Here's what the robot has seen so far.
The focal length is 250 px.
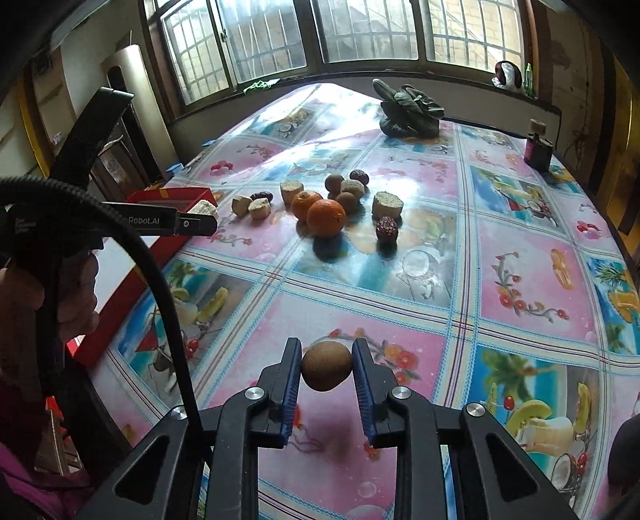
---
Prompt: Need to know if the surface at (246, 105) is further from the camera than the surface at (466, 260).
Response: Yes.

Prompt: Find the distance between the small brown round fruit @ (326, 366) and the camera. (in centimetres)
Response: Roughly 10.6 cm from the viewpoint.

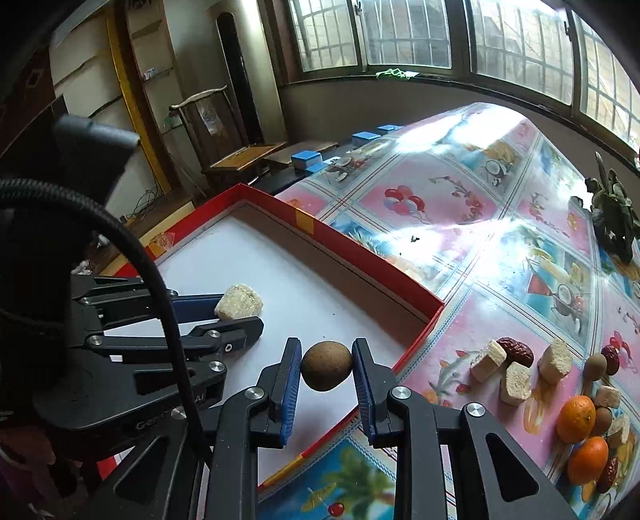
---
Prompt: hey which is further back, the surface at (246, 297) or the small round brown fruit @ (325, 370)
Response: Farther: the surface at (246, 297)

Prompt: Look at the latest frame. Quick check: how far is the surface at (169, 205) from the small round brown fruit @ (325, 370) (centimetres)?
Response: Roughly 185.4 cm in a straight line.

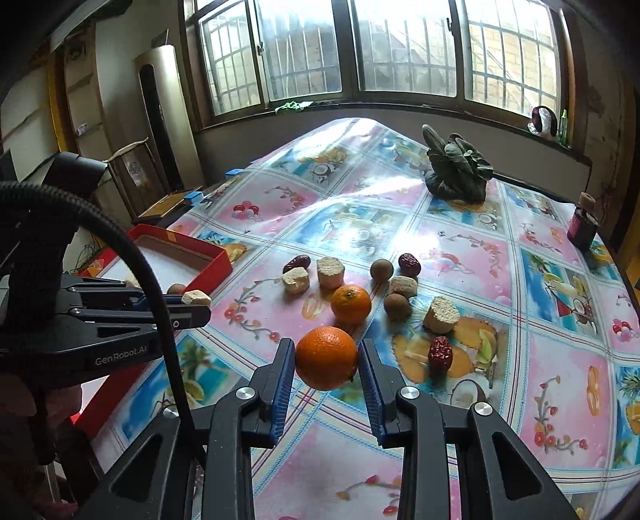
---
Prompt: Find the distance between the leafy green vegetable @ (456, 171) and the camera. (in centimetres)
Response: About 34.8 cm.

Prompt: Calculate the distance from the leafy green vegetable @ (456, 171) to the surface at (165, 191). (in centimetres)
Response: roughly 194.6 cm

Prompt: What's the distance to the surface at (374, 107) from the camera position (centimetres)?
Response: Somewhere near 101.9 cm.

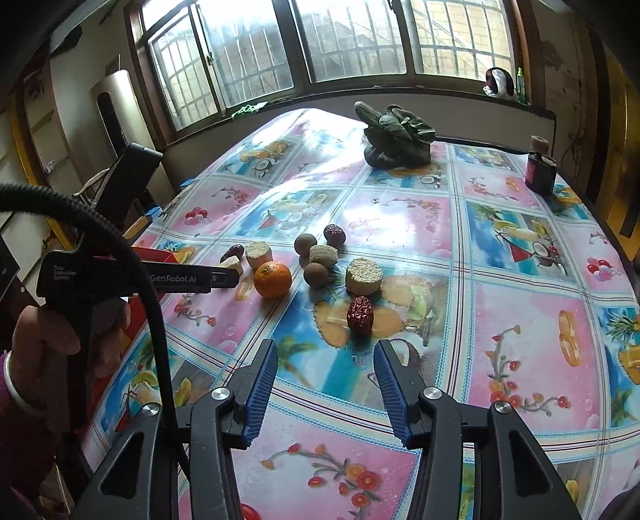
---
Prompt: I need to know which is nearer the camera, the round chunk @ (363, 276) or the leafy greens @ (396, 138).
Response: Going with the round chunk.

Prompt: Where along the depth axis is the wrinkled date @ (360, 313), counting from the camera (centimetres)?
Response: 17.3 cm or so.

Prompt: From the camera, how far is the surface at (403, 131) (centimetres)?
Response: Its depth is about 35.1 cm.

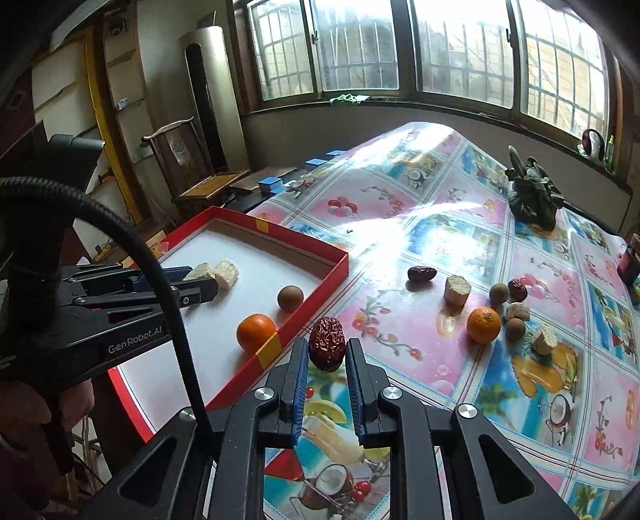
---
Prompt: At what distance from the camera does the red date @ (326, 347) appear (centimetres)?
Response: 12.2 cm or so.

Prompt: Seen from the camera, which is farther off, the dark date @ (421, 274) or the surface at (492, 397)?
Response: The dark date @ (421, 274) lies farther out.

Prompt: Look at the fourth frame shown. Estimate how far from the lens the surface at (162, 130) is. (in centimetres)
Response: 144.4 cm from the camera.

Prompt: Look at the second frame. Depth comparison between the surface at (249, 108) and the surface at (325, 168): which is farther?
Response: Farther: the surface at (249, 108)

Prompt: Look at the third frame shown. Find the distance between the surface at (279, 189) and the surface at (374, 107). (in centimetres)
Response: About 103.6 cm, straight-line.

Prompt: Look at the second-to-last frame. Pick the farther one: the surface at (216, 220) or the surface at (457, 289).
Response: That would be the surface at (216, 220).

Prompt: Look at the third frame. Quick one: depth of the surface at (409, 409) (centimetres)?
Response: Roughly 6.9 cm from the viewpoint.

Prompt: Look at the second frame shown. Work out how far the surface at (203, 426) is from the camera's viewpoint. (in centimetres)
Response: Maybe 6.2 cm.

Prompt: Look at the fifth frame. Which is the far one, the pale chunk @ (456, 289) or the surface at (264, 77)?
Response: I'd go with the surface at (264, 77).

